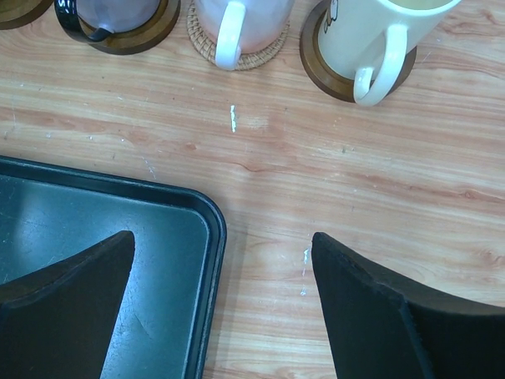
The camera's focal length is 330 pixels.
(1) Along the approach axis only, how far from the fingertips to the cup at <366, 37>?
A. 20.5 inches
B. 11.6 inches
C. 6.6 inches
D. 3.7 inches
Solution: C.
(2) From the wrist camera view, how far is the brown coaster at <333, 83> from the fingertips?
A. 8.6 inches
B. 12.8 inches
C. 5.8 inches
D. 3.9 inches
Solution: A.
(3) side-to-side offset of the cup at <366, 37> from fingertips
A. left: 4.1 inches
B. right: 4.1 inches
Solution: B.
